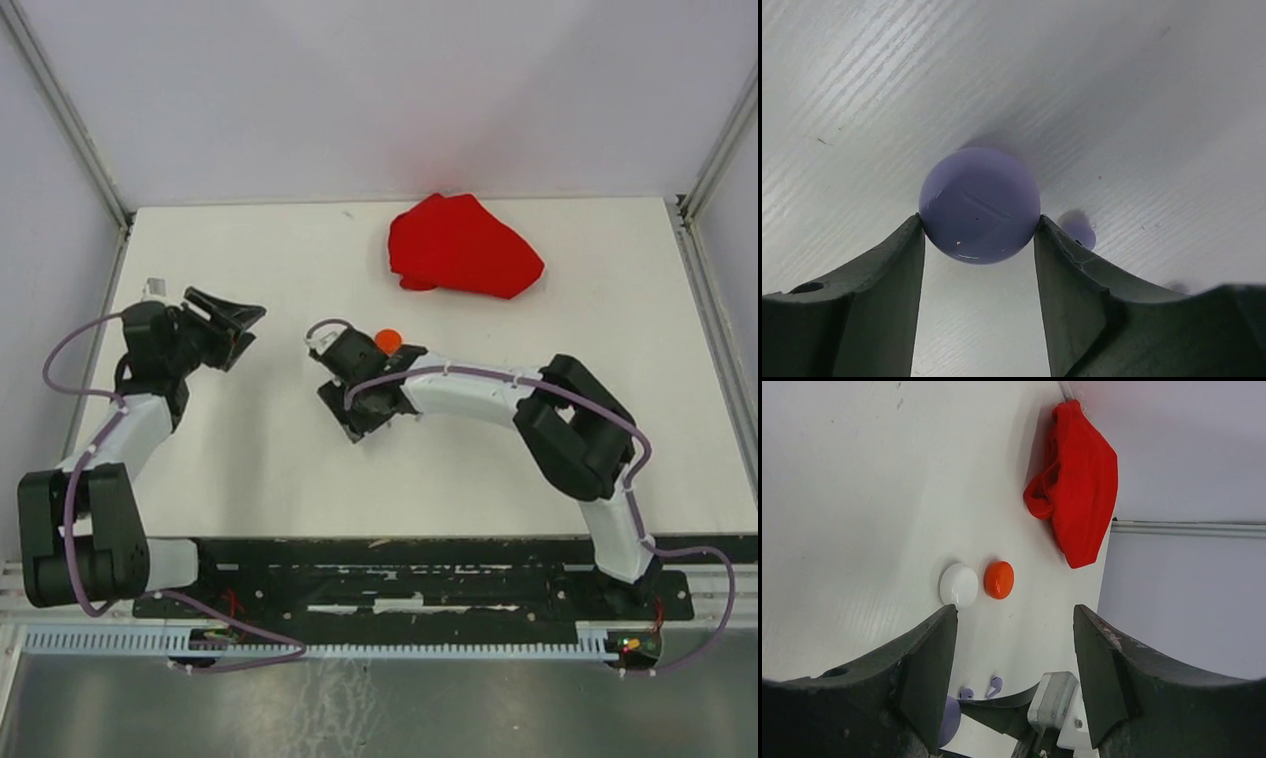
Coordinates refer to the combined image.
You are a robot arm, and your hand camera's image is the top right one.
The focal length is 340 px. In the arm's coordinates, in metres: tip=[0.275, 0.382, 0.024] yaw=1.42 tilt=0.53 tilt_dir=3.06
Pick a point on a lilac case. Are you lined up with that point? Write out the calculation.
Lilac case: at (980, 203)
Where the gripper would land: (980, 222)
Error right in the image ≈ 0.000 m
Error up in the image ≈ 0.012 m
Image right, in the arm's axes = (cos(yaw), sin(yaw)) = (cos(1.42), sin(1.42)) = (0.150, 0.989)
Image up, in the arm's axes = (-sin(yaw), cos(yaw)) = (-0.989, 0.150)
Move = error right × image right + error up × image up = 0.000 × (0.150, 0.989) + 0.012 × (-0.989, 0.150) = (-0.012, 0.002) m
Target = tip + move = (0.275, 0.382) + (-0.012, 0.002) = (0.263, 0.384) m
Length of the move = √((-0.012)² + 0.002²) = 0.012 m
Lined up (within 0.02 m)? 0.012 < 0.02, so yes
